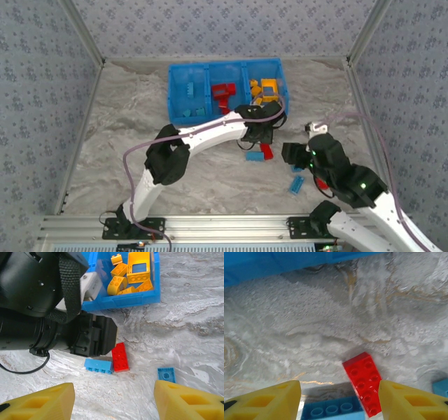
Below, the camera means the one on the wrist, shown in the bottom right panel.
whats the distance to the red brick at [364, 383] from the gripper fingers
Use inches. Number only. 2.3
